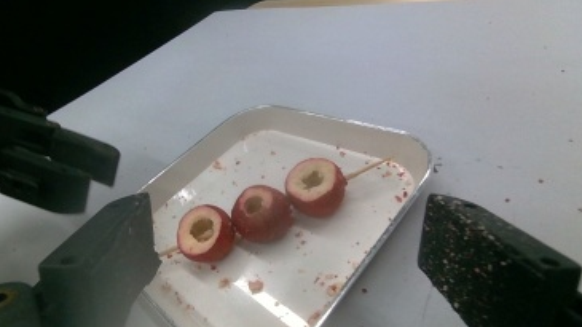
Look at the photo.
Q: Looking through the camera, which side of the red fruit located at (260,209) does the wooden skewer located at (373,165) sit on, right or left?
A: right
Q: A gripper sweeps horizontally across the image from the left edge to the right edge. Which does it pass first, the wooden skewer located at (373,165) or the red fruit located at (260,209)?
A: the red fruit
